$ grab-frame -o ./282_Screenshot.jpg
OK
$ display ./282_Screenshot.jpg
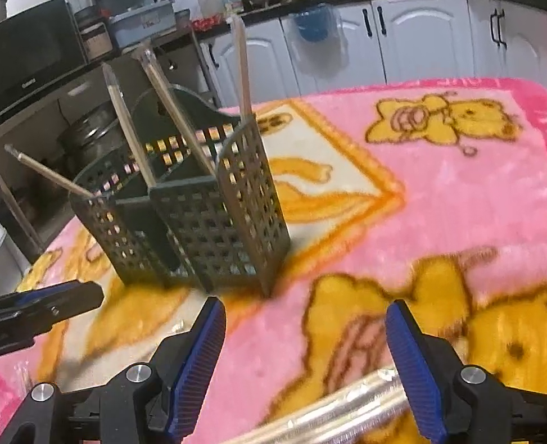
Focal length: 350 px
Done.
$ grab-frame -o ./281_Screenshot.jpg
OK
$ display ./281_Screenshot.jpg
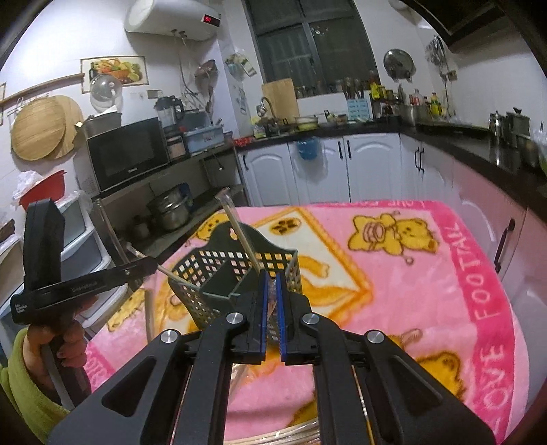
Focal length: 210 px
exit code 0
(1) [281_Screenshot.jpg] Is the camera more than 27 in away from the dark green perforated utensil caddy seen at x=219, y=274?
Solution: no
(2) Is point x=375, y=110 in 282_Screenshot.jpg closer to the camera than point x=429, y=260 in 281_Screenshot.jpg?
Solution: no
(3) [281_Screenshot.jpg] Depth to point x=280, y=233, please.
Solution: 21.4 in
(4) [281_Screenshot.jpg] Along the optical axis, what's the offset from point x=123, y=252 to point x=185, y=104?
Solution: 29.1 in
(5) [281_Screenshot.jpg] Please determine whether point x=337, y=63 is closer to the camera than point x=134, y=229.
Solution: no
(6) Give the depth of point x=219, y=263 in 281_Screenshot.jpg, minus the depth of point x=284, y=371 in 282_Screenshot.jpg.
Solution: 4.2 in
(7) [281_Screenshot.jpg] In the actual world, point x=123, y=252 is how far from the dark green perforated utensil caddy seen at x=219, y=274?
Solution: 30.4 in
